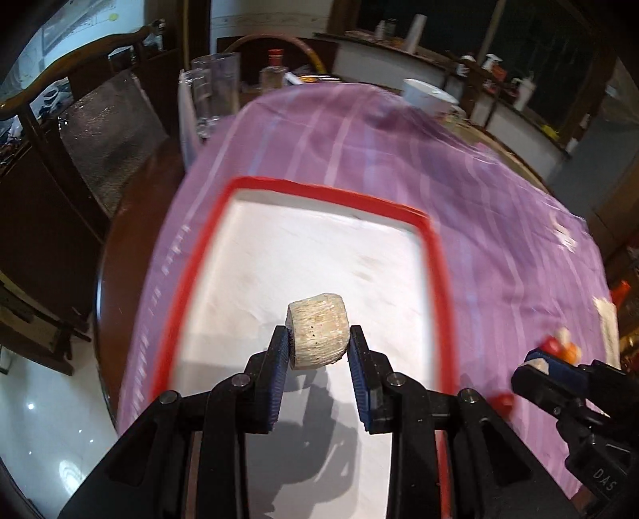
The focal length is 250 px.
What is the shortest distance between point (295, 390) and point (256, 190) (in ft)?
0.601

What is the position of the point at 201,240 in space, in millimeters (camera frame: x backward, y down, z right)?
(-178, -22, -92)

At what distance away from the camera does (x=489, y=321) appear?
20.8cm

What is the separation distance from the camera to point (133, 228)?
0.243 m

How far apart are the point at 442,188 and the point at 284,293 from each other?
26.6 centimetres

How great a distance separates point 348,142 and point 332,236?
149 mm

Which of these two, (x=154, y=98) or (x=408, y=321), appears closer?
(x=408, y=321)

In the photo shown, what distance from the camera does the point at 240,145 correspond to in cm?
23.9

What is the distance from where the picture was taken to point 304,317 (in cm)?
11.0

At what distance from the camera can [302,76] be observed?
1.595 ft

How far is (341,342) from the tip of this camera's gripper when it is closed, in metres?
0.024

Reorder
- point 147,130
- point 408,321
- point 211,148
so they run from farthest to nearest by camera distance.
point 147,130 > point 211,148 > point 408,321

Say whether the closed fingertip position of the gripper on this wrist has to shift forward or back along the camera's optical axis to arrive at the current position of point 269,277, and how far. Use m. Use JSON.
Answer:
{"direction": "forward", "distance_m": 0.071}

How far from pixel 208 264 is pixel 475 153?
531mm

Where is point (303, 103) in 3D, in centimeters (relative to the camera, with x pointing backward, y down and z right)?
(-26.9, -21.5, -1.9)

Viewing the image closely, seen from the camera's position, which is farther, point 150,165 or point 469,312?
point 150,165

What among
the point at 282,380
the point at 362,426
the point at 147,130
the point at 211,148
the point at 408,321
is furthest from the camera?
the point at 147,130

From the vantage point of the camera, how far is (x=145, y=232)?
242 millimetres

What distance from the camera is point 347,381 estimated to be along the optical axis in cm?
16.7

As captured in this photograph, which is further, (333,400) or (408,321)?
(408,321)

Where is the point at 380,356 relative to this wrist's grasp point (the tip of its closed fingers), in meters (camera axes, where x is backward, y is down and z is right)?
(0.036, 0.001, 0.026)

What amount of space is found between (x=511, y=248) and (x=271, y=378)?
0.361 meters

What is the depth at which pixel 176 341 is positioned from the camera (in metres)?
0.148

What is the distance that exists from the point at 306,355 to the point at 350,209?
17.9cm

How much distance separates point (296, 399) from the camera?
0.510ft

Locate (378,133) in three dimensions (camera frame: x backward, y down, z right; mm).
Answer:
(-337, -213, 95)

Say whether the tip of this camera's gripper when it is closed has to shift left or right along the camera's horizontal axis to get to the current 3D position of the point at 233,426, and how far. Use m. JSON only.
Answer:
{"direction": "left", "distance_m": 0.023}
